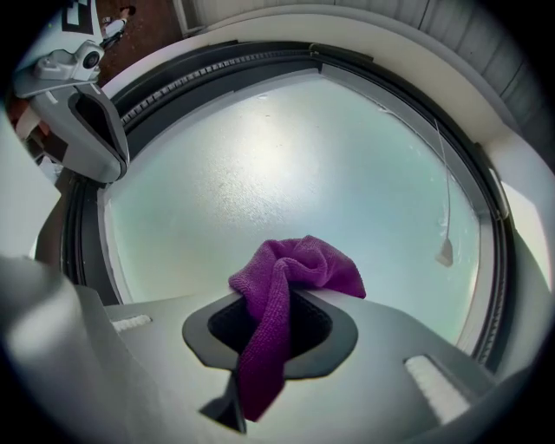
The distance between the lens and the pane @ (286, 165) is 17.7cm.
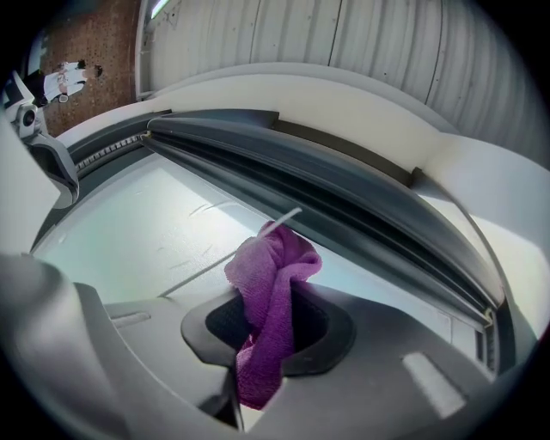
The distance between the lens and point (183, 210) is 18.8cm.
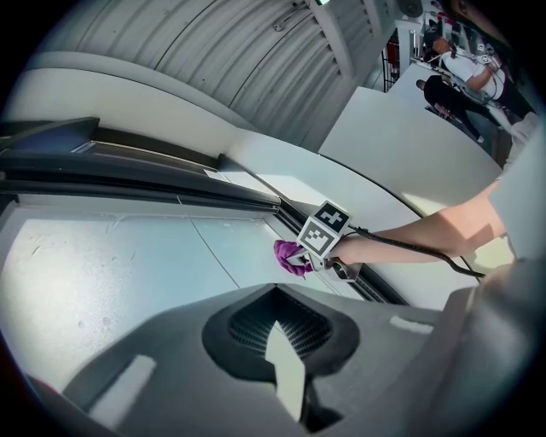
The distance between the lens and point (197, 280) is 19.5cm.
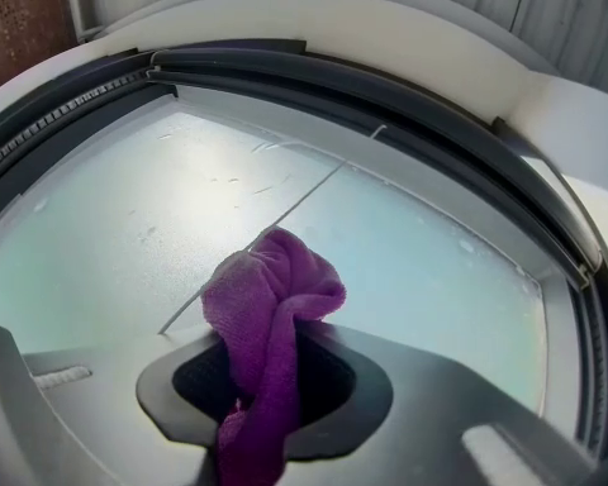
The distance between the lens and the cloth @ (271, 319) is 8.9cm.
